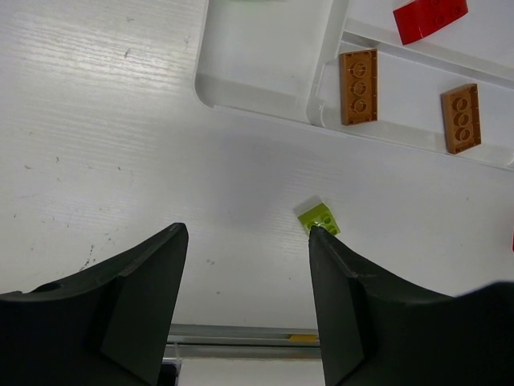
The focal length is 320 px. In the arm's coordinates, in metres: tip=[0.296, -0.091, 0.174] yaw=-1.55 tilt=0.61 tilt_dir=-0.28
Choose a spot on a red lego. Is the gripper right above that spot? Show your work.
Red lego: at (420, 18)
Spot straight below the gripper: (217, 162)
Gap right in the picture ≈ 0.181 m
Gap up in the picture ≈ 0.127 m
Picture right, in the arm's axes = (cos(yaw), sin(yaw)) = (cos(-1.55), sin(-1.55)) = (0.021, -1.000)
Picture up, in the arm's axes = (-sin(yaw), cos(yaw)) = (1.000, 0.021)
Move = gap right × picture right + gap up × picture up = 0.181 × (0.021, -1.000) + 0.127 × (1.000, 0.021) = (0.131, -0.178) m
Goal = tip + move = (0.296, -0.091) + (0.131, -0.178) = (0.427, -0.269) m
Length of the move = √(0.131² + (-0.178)²) = 0.221 m
Lined up (within 0.02 m)? 0.221 ≥ 0.02, so no
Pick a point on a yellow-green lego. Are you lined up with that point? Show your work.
Yellow-green lego: at (320, 216)
Spot straight below the gripper: (217, 162)
Gap right in the picture ≈ 0.101 m
Gap up in the picture ≈ -0.056 m
Picture right, in the arm's axes = (cos(yaw), sin(yaw)) = (cos(-1.55), sin(-1.55)) = (0.021, -1.000)
Picture up, in the arm's axes = (-sin(yaw), cos(yaw)) = (1.000, 0.021)
Move = gap right × picture right + gap up × picture up = 0.101 × (0.021, -1.000) + (-0.056) × (1.000, 0.021) = (-0.054, -0.102) m
Goal = tip + move = (0.296, -0.091) + (-0.054, -0.102) = (0.242, -0.193) m
Length of the move = √((-0.054)² + (-0.102)²) = 0.115 m
Lined up (within 0.02 m)? 0.115 ≥ 0.02, so no
